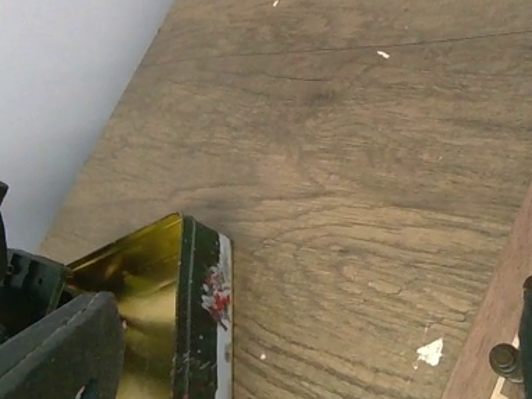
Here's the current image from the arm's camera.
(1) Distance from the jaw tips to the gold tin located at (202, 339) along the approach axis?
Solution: 0.198 meters.
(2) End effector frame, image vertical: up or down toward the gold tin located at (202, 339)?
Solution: Down.
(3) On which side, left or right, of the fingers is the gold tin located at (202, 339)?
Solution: Left.
